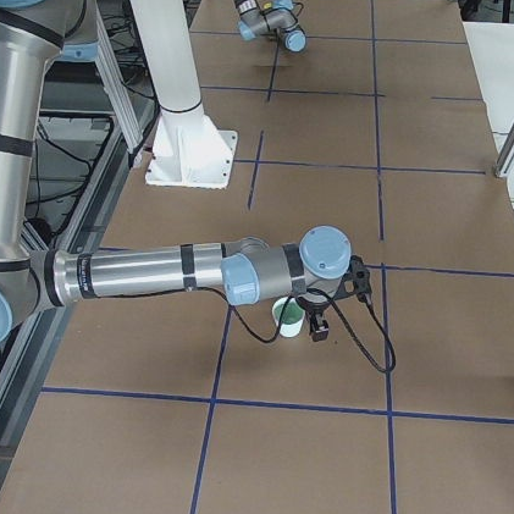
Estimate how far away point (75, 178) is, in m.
2.461
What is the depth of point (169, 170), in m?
1.437
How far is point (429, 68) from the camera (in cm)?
180.6
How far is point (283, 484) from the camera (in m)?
0.925
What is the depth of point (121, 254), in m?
0.748
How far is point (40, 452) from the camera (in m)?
0.959
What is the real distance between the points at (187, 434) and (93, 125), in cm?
241.4
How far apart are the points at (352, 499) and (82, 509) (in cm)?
53.8
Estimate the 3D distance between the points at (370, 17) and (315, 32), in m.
0.297
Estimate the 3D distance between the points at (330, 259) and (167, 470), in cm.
60.7
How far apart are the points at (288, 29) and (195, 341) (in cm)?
128.7
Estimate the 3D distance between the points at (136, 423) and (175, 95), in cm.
84.9
